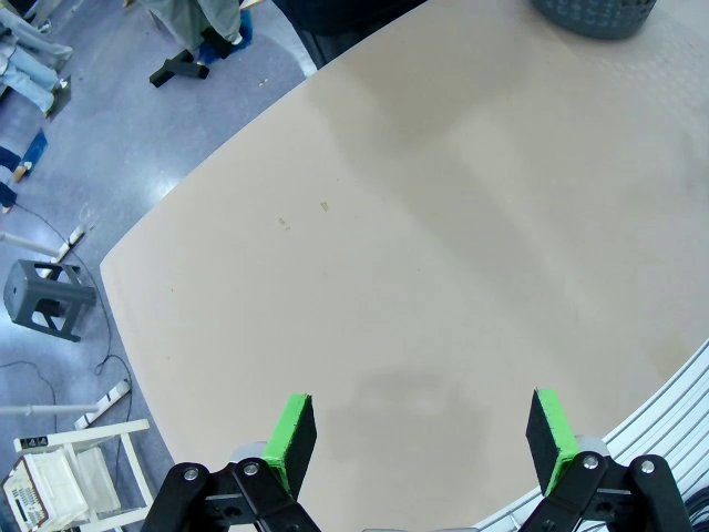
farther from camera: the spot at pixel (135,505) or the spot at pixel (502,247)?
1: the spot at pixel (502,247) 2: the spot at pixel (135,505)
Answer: 2: the spot at pixel (135,505)
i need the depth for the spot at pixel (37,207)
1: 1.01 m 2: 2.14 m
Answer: 2: 2.14 m
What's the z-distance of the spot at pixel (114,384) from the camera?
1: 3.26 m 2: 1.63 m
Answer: 2: 1.63 m
